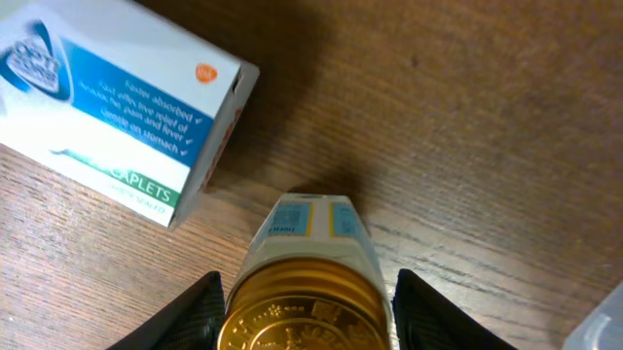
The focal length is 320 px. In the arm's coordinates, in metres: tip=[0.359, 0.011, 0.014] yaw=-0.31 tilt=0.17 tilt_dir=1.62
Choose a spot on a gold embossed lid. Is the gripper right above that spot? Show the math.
Gold embossed lid: pixel (306, 305)
Where the gripper would land: (313, 247)
Error right in the image ≈ 0.001 m
Error up in the image ≈ 0.013 m (measured parallel to the ground, though from here the point appears below the landing spot)
Image right, in the arm's axes = (cos(yaw), sin(yaw)) = (cos(-0.31), sin(-0.31)) = (0.952, -0.305)
Image up, in the arm's axes = (-sin(yaw), cos(yaw)) = (0.305, 0.952)
Move = error right × image right + error up × image up = 0.001 × (0.952, -0.305) + 0.013 × (0.305, 0.952) = (0.005, 0.012) m
New position = tip + move = (0.359, 0.011) + (0.005, 0.012) = (0.364, 0.023) m
Distance to move = √(0.005² + 0.012²) = 0.013 m
Lined up (within 0.02 m)? 0.013 < 0.02, so yes
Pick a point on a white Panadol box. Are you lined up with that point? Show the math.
White Panadol box: pixel (124, 93)
Where the gripper would land: (313, 247)
Error right in the image ≈ -0.044 m
Error up in the image ≈ 0.056 m
Image right, in the arm's axes = (cos(yaw), sin(yaw)) = (cos(-0.31), sin(-0.31)) = (0.952, -0.305)
Image up, in the arm's axes = (-sin(yaw), cos(yaw)) = (0.305, 0.952)
Move = error right × image right + error up × image up = -0.044 × (0.952, -0.305) + 0.056 × (0.305, 0.952) = (-0.025, 0.067) m
New position = tip + move = (0.359, 0.011) + (-0.025, 0.067) = (0.334, 0.078) m
Distance to move = √((-0.025)² + 0.067²) = 0.072 m
Lined up (within 0.02 m)? 0.072 ≥ 0.02, so no
